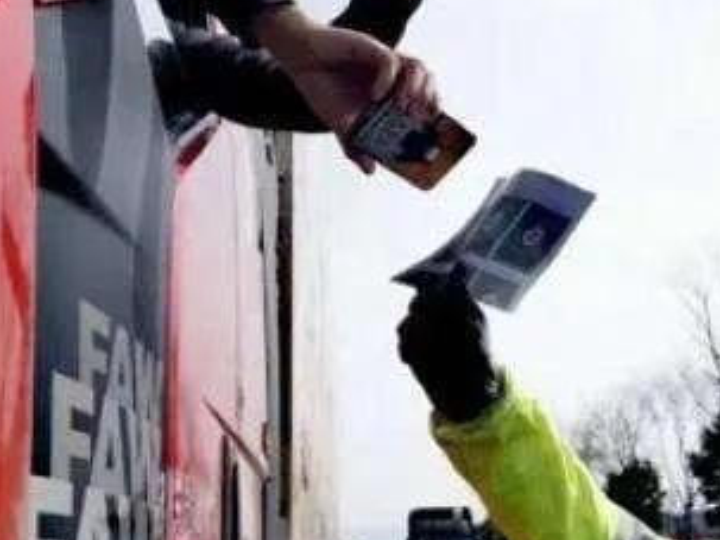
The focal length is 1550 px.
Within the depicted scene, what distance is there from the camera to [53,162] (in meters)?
1.40

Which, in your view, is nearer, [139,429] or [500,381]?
[139,429]

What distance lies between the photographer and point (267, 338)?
4192 mm

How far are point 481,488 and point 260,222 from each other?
183 centimetres

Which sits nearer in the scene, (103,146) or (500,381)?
(103,146)

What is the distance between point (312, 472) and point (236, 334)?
14.3ft

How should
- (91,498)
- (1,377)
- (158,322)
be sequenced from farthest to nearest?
(158,322) → (91,498) → (1,377)

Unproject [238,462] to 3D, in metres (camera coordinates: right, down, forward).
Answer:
(-0.23, 0.36, 2.90)

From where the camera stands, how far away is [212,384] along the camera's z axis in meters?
2.39

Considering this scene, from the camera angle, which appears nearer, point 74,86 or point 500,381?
point 74,86

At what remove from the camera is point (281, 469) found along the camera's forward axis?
5330 millimetres

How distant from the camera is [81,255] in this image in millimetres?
1473

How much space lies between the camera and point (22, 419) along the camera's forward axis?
1.20 m

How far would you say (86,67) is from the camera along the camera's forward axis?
152cm

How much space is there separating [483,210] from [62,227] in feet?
2.80

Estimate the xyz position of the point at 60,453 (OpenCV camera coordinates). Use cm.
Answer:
(-26, 16, 134)

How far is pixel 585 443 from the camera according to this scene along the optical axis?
60396 millimetres

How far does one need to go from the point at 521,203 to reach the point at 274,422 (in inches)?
110

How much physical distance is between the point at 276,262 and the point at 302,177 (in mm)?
992

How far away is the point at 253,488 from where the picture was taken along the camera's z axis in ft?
11.2

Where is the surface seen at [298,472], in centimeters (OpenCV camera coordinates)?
(-25, 80, 614)

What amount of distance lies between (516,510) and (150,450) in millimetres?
674

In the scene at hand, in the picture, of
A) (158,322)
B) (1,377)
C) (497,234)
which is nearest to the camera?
(1,377)
